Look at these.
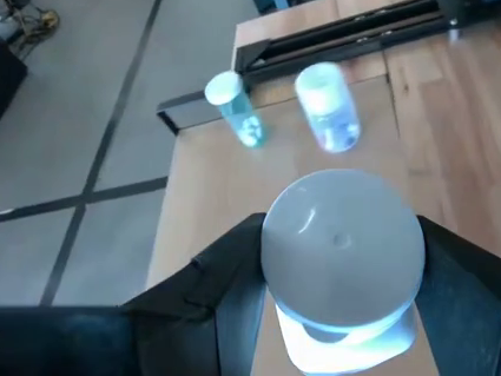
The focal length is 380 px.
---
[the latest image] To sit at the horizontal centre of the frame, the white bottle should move left.
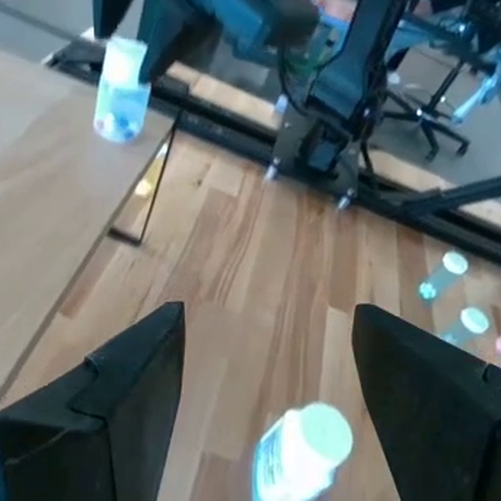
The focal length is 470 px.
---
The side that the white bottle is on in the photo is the left.
